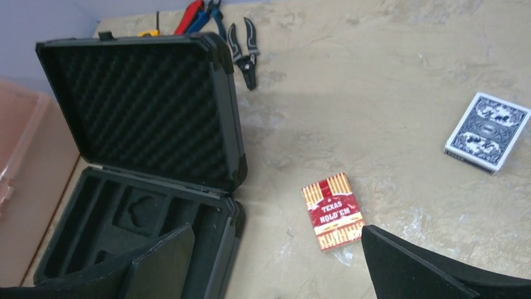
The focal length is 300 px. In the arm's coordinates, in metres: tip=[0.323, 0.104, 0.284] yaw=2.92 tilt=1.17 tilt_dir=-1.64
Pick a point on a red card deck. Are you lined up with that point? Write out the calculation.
Red card deck: pixel (335, 215)
Spot straight below the gripper: (350, 260)
Error right in the image ≈ -0.011 m
Error up in the image ≈ 0.055 m
Image right, in the arm's axes = (cos(yaw), sin(yaw)) = (cos(2.92), sin(2.92)) = (-0.976, 0.220)
Image up, in the arm's axes = (-sin(yaw), cos(yaw)) = (-0.220, -0.976)
Move = error right × image right + error up × image up = -0.011 × (-0.976, 0.220) + 0.055 × (-0.220, -0.976) = (-0.001, -0.056) m
New position = tip + move = (0.323, 0.104) + (-0.001, -0.056) = (0.322, 0.048) m
Distance to move = √((-0.001)² + (-0.056)²) = 0.056 m
Lined up (within 0.02 m)? 0.056 ≥ 0.02, so no
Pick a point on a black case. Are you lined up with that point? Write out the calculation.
Black case: pixel (144, 90)
Spot straight below the gripper: (350, 260)
Error right in the image ≈ -0.251 m
Error up in the image ≈ 0.231 m
Image right, in the arm's axes = (cos(yaw), sin(yaw)) = (cos(2.92), sin(2.92)) = (-0.976, 0.220)
Image up, in the arm's axes = (-sin(yaw), cos(yaw)) = (-0.220, -0.976)
Move = error right × image right + error up × image up = -0.251 × (-0.976, 0.220) + 0.231 × (-0.220, -0.976) = (0.194, -0.281) m
New position = tip + move = (0.323, 0.104) + (0.194, -0.281) = (0.517, -0.177) m
Distance to move = √(0.194² + (-0.281)²) = 0.341 m
Lined up (within 0.02 m)? 0.341 ≥ 0.02, so no
